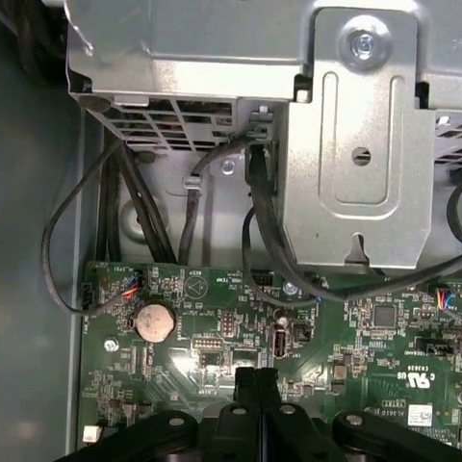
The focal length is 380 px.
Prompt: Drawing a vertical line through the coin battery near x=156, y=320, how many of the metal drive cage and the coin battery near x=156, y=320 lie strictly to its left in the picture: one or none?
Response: None.

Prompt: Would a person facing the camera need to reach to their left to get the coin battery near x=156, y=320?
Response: No.

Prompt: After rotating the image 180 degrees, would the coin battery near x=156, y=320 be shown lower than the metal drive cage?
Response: No.

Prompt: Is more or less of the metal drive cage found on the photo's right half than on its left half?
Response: More.

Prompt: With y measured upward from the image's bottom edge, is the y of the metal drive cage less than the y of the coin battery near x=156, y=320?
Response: No.

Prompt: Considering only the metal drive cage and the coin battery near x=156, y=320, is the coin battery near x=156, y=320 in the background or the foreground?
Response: The background.

